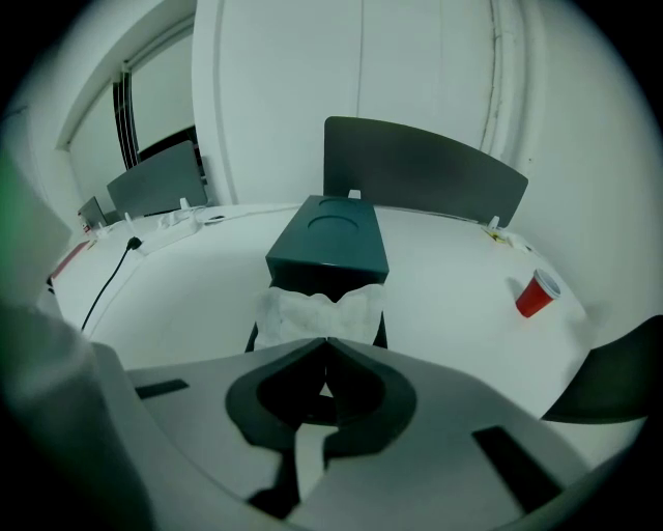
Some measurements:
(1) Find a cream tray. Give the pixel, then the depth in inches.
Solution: Can't see any cream tray
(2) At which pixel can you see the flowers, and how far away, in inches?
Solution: No flowers in view
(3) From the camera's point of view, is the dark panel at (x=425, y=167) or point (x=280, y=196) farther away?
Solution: point (x=280, y=196)
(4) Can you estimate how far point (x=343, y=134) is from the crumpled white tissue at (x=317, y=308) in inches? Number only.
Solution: 17.1
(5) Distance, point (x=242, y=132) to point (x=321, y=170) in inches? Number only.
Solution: 12.3
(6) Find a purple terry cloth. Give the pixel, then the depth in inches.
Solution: No purple terry cloth in this image
